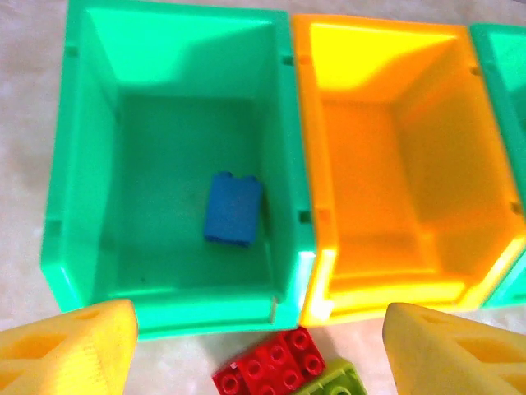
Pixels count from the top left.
How far forward is the small blue plastic studded brick, measured from the fingertips along where the gripper points (meters)? Answer in JSON.
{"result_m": 0.110}
Sideways move to line up with the red lego at (x=283, y=362), please. In meters, please. Answer in JSON. Use signs: + is right.
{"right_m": 0.015}
Need the left-right offset of the orange-yellow plastic bin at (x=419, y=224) wrt the fingertips. In meters, please. Answer in JSON. Count right as positive.
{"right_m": 0.123}
Is the gripper pointing at the small blue plastic studded brick tightly enough, meaning within 0.011 m? Answer in JSON.
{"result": false}
How far forward must the end effector still travel before its fingertips come level with the orange-yellow plastic bin (meters)? Answer in JSON.
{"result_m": 0.146}
